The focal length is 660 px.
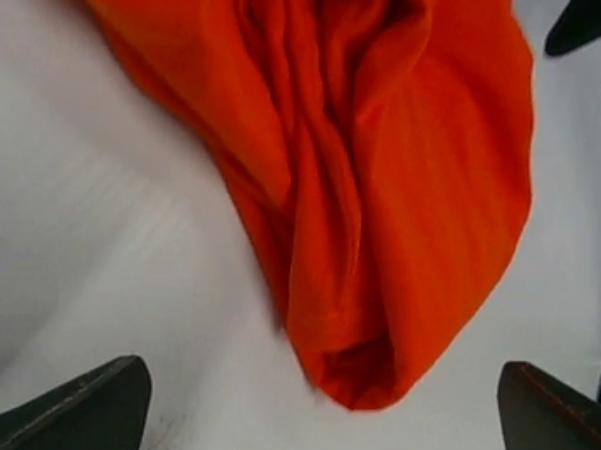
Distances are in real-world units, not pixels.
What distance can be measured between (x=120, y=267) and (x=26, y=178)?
34mm

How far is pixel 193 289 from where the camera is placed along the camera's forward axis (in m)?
0.204

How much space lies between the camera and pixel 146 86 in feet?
0.623

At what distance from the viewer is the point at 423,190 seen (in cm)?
23.5

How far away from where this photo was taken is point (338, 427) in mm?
262

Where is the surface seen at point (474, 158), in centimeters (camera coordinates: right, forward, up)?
(7.4, 27.9, 2.8)

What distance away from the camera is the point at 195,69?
17.4 centimetres

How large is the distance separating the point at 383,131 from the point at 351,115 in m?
0.012

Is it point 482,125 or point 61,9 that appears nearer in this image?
point 61,9

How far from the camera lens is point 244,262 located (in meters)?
0.223

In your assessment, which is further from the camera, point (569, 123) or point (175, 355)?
point (569, 123)

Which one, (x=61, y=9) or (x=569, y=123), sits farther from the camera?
(x=569, y=123)

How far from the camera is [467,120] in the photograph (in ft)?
0.911

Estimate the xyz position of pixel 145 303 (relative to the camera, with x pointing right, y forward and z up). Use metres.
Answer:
(-0.044, 0.189, -0.022)

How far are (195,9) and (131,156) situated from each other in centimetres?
4.6

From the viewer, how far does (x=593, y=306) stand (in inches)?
23.88

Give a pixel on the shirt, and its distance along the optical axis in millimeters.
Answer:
(355, 120), 210 millimeters

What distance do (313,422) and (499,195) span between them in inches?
5.12
